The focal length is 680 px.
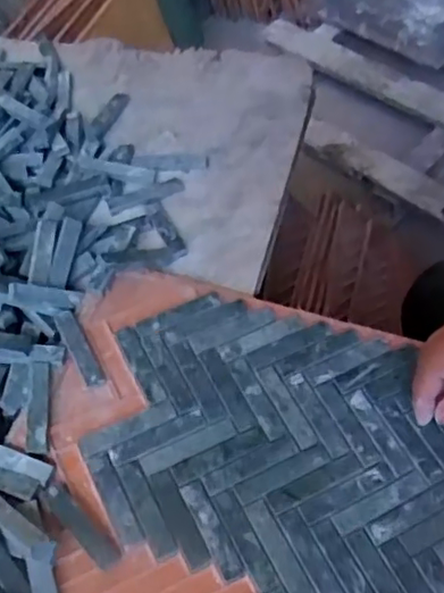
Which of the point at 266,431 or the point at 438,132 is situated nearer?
the point at 266,431

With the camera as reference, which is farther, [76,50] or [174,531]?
[76,50]

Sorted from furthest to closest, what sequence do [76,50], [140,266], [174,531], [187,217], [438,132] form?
[438,132], [76,50], [187,217], [140,266], [174,531]

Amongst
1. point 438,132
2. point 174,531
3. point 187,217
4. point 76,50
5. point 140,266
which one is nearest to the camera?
point 174,531

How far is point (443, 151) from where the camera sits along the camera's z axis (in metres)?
1.120

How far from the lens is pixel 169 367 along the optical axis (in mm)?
457

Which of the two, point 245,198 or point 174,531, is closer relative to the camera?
point 174,531

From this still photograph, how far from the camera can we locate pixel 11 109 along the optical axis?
596 mm

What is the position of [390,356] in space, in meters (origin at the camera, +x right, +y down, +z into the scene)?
(0.115, 0.041, 0.459)

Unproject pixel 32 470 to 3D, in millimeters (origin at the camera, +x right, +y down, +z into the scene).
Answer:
(-115, 107, 414)

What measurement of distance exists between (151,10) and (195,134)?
62.2 cm

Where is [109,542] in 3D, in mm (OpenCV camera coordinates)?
(-65, 142, 388)

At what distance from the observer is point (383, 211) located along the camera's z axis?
1.105 metres

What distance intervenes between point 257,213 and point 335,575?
281mm

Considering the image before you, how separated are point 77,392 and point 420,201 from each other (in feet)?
2.428

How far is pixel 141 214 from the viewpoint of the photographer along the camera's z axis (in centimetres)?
55.6

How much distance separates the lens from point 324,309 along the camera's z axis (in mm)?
745

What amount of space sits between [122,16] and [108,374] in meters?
0.791

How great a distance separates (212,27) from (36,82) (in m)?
1.014

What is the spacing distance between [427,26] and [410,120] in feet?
0.532

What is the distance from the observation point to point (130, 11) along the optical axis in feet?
3.583

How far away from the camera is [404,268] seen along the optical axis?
0.811 meters

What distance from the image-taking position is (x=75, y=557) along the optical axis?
1.282 feet
